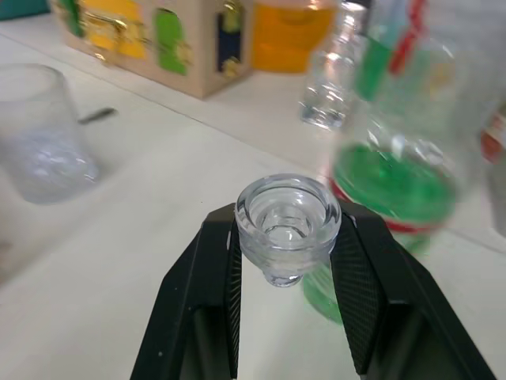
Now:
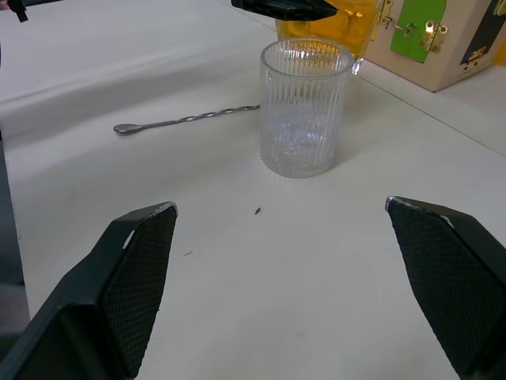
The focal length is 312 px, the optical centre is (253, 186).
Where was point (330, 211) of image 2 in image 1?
[86, 227]
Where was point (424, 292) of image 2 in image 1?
on the gripper
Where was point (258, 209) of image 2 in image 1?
[6, 245]
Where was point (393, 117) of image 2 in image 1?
[162, 127]
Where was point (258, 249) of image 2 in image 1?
out of view
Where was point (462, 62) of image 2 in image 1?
[215, 71]
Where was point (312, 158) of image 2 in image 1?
[63, 181]
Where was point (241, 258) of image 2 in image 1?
out of view
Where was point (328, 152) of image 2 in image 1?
[80, 171]
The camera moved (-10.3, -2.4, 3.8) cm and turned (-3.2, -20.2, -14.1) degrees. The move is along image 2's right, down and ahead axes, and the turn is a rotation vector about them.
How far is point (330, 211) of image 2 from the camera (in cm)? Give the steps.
In image 1: (86, 227)
Lens distortion: small
Corrected for the turn = (86, 227) rotated by (3.2, 20.2, 14.1) degrees = (207, 181)
Parallax in x = 207 - 330 = -123 px
Pixels from centre = 207 - 253 = -46 px
Depth = (focal length * move right - pixels from centre * move ahead) / parallax = (312 * (-10.3) - (-46) * 3.8) / (-123) = (-3213.6 - (-174.8)) / (-123) = -3038.8 / (-123) = 24.7 cm
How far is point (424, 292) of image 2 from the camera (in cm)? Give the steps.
In image 1: it moves with the camera, so can't triangulate
Depth by eye: about 8.3 cm
